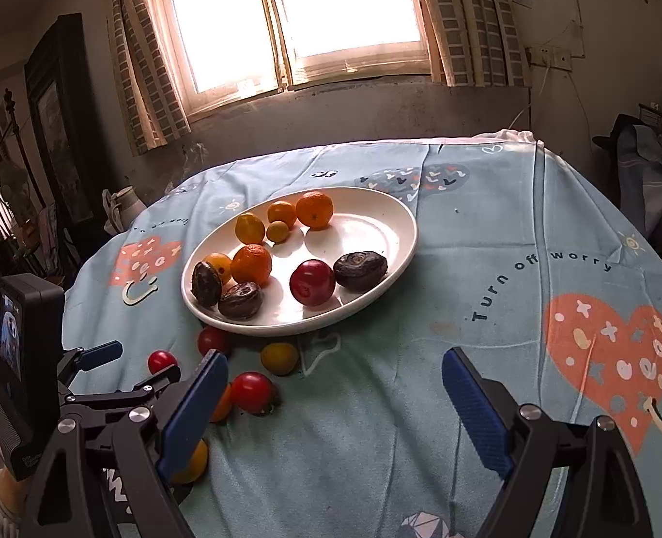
Query: Say which is more distant from the camera: the spot at pixel x=213, y=479 or the spot at pixel x=105, y=205.
Result: the spot at pixel x=105, y=205
Query: Pick the farther one: the spot at pixel x=269, y=232 or the spot at pixel x=443, y=342.
Result: the spot at pixel x=269, y=232
Query: Tell me if the spot at pixel x=408, y=297 is beyond 10 centimetres from the camera. Write 1 for yes and 0 for no.
Result: 1
Query: how far away is the spot at pixel x=197, y=215 from the camera in this shot
Report lengths in centimetres.
Result: 44.5 centimetres
Query: Please report the distance between the lens and the spot at pixel x=208, y=331. Report lengths in centimetres.
Result: 23.5 centimetres
Query: How far do you reckon the spot at pixel x=213, y=479 is from the spot at pixel x=443, y=342? Report lengths in centimetres.
Result: 19.1 centimetres
